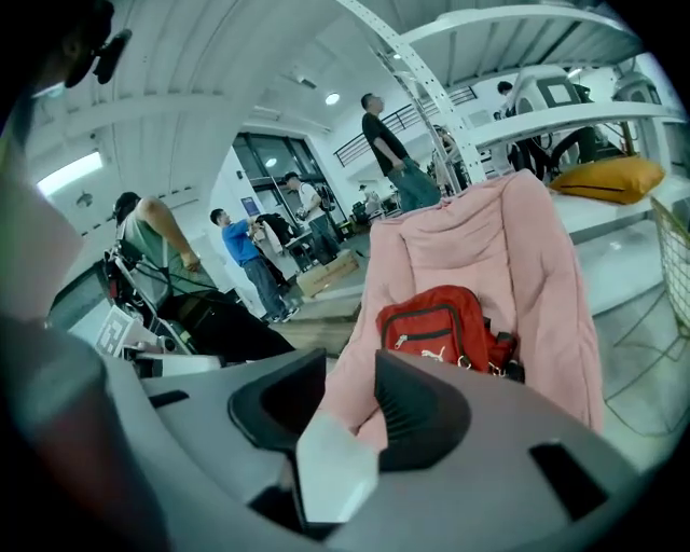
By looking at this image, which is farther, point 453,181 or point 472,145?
point 453,181

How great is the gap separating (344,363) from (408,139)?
645.1 cm

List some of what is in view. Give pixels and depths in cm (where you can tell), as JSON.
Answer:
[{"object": "pink padded seat", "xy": [539, 249]}, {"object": "red backpack", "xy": [442, 329], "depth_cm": 36.9}]

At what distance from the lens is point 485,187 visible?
366 millimetres

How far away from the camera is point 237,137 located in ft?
10.541

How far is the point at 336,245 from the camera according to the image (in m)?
2.247

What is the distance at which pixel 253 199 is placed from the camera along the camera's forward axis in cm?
312.2

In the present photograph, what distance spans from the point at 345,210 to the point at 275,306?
179.57 inches

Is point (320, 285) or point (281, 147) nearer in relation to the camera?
point (320, 285)

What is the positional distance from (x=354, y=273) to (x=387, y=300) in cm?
146.9

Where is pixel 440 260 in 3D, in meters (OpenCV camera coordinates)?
(0.315, -0.041, 0.514)

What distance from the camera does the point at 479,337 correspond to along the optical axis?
293 mm

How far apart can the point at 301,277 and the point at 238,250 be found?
2.896ft

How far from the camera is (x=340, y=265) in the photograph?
207.0cm

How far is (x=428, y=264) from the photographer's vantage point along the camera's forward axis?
0.551 meters

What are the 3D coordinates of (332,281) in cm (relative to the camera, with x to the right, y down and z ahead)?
(-20.6, 12.4, 207.0)

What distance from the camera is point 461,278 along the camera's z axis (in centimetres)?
47.5

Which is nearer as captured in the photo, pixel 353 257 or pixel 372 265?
pixel 372 265
